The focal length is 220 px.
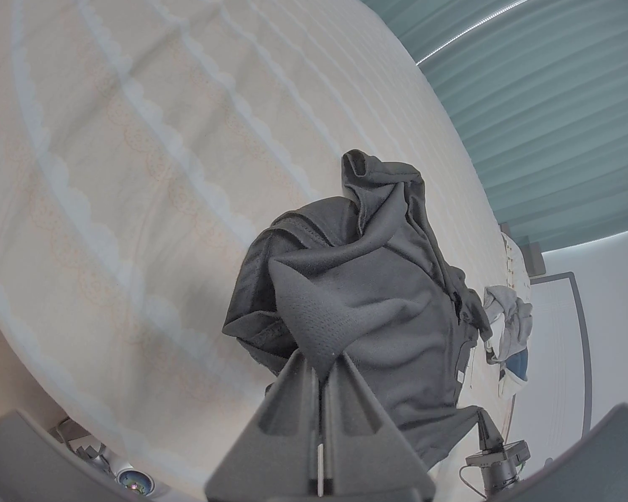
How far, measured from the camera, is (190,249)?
12.6cm

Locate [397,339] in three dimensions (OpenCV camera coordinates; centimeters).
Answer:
(9.4, 10.2, 22.9)

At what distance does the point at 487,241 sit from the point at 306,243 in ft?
2.899

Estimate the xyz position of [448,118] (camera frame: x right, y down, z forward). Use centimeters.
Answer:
(68.2, -66.3, 87.8)

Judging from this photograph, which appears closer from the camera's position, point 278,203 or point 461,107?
point 278,203

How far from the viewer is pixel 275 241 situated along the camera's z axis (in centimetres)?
15.5

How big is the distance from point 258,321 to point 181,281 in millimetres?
52

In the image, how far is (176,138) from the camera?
0.416ft

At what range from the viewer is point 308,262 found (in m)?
0.156

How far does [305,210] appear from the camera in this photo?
0.172 meters

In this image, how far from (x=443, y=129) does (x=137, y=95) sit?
914 millimetres

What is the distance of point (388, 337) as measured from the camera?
0.221 meters

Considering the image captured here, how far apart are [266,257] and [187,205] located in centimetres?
6.3

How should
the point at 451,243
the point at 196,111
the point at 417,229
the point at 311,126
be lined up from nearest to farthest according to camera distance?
the point at 196,111 → the point at 311,126 → the point at 417,229 → the point at 451,243

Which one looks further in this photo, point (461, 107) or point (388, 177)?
point (461, 107)

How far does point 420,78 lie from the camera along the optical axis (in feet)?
2.414

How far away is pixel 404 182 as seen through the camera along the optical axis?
0.271 meters

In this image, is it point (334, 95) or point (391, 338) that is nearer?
point (391, 338)

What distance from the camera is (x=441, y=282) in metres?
0.311

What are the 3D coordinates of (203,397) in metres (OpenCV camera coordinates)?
(-0.067, 0.090, 0.111)

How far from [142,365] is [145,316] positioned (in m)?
0.028

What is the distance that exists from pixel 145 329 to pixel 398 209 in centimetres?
24.8

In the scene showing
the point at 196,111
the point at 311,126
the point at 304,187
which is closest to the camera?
the point at 196,111
